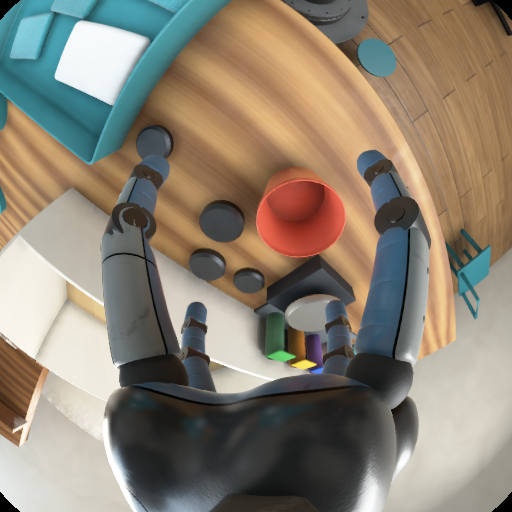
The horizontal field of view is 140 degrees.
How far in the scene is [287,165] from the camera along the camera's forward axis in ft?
0.727

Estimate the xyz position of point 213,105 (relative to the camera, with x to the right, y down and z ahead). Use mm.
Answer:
(-45, -159, 179)

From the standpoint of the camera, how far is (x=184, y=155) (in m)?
0.218

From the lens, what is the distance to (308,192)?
240 millimetres

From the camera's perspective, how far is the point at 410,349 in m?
0.036

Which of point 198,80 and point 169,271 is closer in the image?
point 198,80

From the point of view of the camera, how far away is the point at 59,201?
0.692ft

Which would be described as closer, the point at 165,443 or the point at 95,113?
the point at 165,443

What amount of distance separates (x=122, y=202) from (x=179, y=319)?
0.249 metres

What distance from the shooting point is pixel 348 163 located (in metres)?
0.212

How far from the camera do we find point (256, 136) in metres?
0.202

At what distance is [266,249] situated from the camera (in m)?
0.304

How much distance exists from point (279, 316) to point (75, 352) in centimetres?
59.9

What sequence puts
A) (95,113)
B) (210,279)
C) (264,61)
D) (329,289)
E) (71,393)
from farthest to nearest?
(71,393) → (210,279) → (329,289) → (95,113) → (264,61)

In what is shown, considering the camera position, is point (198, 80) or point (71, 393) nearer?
point (198, 80)

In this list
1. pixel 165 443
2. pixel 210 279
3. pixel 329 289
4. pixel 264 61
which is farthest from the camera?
pixel 210 279

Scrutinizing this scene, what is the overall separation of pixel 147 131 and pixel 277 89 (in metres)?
0.148

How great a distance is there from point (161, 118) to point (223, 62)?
9.3 cm

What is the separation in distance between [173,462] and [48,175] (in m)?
0.441

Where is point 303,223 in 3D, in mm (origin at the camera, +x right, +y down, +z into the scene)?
(60, -41, 260)

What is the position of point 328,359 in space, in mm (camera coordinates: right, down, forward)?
(46, 66, 116)

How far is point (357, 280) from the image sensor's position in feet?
1.104

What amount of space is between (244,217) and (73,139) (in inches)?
9.77
